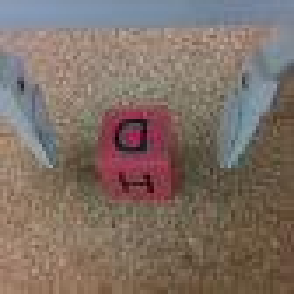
distance camera to the pink block ... 7 inches
